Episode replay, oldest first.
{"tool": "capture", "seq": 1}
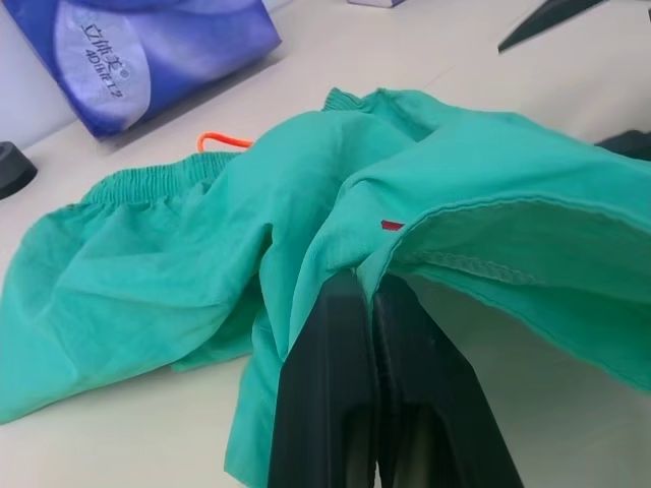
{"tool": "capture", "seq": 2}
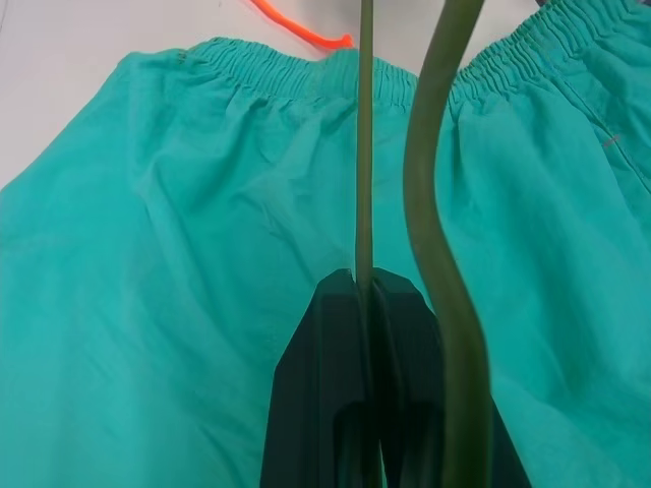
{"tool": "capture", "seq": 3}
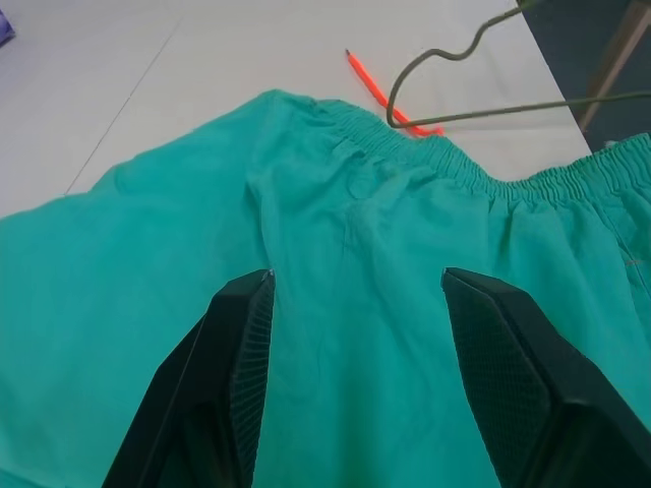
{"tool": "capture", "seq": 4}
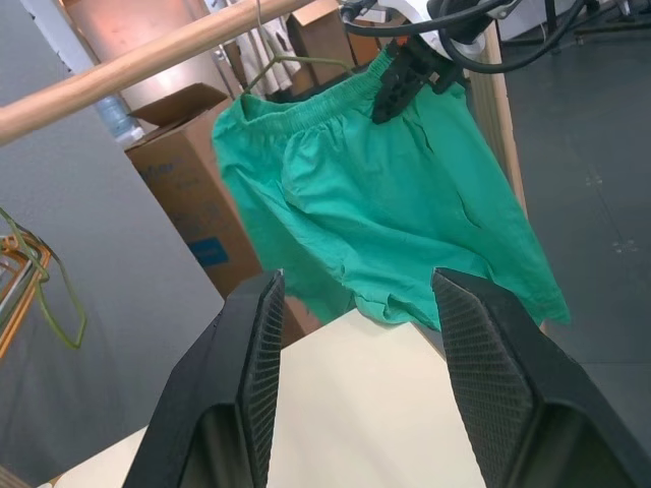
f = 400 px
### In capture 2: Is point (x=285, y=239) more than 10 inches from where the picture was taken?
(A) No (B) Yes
(A) No

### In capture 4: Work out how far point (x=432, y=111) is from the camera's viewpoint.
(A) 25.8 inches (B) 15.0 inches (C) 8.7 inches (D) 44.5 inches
(B) 15.0 inches

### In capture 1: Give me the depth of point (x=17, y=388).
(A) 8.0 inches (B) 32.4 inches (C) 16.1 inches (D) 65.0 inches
(A) 8.0 inches

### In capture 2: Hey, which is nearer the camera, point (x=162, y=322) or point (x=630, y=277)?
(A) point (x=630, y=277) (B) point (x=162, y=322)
(A) point (x=630, y=277)

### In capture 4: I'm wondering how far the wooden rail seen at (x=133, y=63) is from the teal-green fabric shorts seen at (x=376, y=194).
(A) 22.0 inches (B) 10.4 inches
(B) 10.4 inches

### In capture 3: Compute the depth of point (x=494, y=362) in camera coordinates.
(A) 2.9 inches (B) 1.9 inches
(A) 2.9 inches

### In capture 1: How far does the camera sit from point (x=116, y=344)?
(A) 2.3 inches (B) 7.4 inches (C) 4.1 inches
(B) 7.4 inches

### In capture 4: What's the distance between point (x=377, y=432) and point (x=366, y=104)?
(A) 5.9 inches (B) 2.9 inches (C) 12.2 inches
(C) 12.2 inches

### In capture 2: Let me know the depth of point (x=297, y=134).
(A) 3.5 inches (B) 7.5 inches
(B) 7.5 inches

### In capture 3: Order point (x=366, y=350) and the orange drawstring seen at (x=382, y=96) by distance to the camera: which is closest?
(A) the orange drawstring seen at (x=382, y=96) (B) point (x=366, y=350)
(B) point (x=366, y=350)

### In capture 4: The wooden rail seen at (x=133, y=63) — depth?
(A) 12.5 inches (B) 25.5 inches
(A) 12.5 inches

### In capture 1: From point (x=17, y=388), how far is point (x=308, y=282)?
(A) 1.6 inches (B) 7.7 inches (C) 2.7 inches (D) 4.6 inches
(B) 7.7 inches

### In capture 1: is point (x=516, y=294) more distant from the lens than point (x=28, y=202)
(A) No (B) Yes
(A) No

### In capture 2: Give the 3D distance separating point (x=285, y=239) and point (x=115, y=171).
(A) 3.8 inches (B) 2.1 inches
(A) 3.8 inches

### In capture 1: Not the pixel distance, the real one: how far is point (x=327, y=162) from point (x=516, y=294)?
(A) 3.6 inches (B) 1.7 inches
(A) 3.6 inches

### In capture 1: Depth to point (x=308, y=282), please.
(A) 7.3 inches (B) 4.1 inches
(B) 4.1 inches

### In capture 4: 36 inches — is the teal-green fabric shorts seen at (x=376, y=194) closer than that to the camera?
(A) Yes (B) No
(A) Yes

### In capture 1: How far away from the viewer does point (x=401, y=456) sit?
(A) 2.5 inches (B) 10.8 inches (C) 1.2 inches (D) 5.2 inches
(A) 2.5 inches

